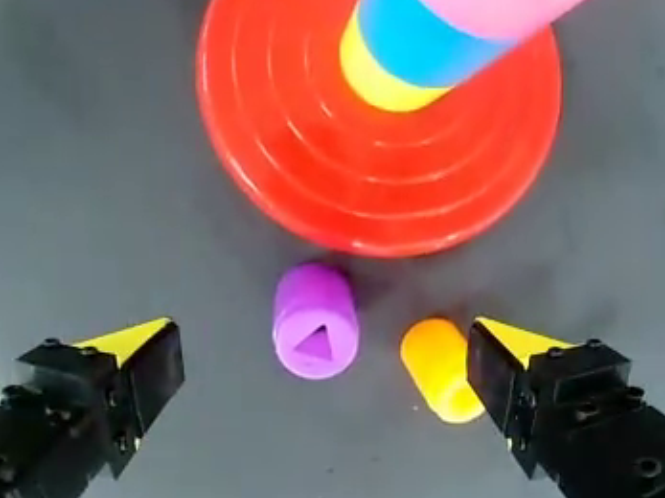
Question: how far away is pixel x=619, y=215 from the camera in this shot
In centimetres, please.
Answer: 19.7

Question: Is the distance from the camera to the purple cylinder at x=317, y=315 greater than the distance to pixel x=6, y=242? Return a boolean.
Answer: False

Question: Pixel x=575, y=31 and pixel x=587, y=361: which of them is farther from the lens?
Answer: pixel x=575, y=31

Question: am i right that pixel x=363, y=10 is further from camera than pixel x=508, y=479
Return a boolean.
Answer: False

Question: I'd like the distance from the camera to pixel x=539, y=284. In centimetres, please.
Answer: 20.2

